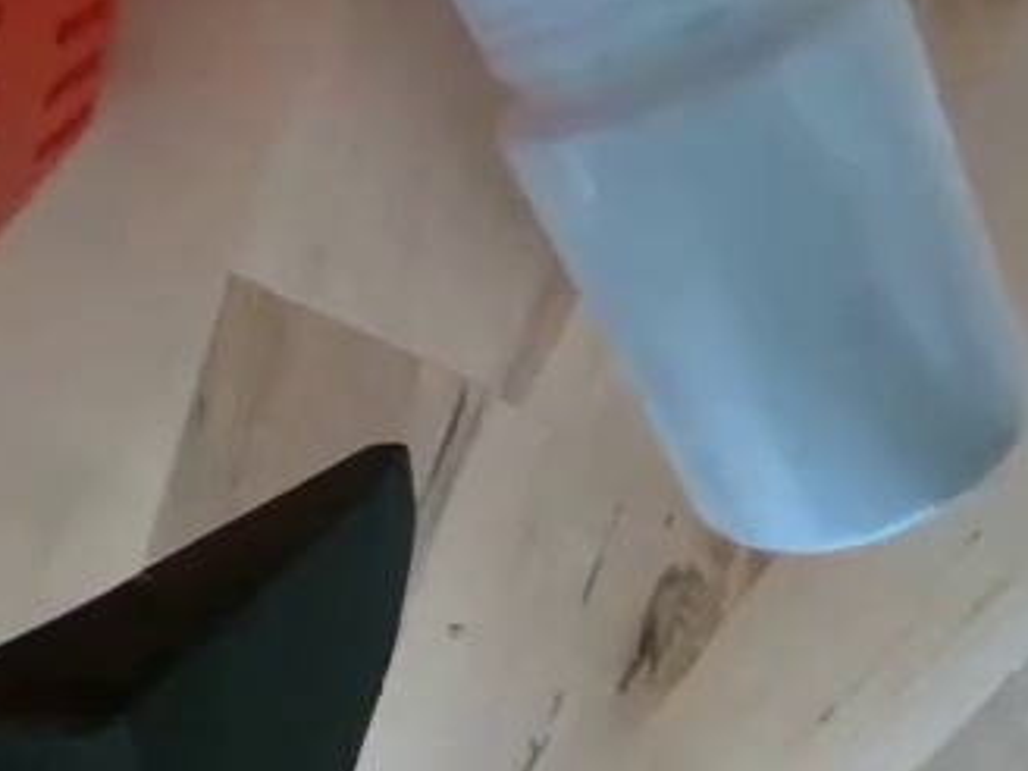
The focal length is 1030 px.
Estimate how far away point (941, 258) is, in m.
0.093
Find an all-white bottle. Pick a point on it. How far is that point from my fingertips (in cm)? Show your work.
Where the fingertips would meet: at (749, 482), depth: about 10.9 cm
All-white bottle: at (725, 214), depth: about 8.7 cm
Forward = object depth - fingertip depth = 8.7 - 10.9 = -2.2 cm
Right of the fingertips: about -0.4 cm
Down from the fingertips: about -2.6 cm
Straight-line distance = sqrt(forward^2 + right^2 + down^2) = sqrt((-2.2)^2 + (-0.4)^2 + (-2.6)^2) = 3.4 cm
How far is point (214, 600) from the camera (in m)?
0.071
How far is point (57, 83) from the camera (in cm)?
10.9
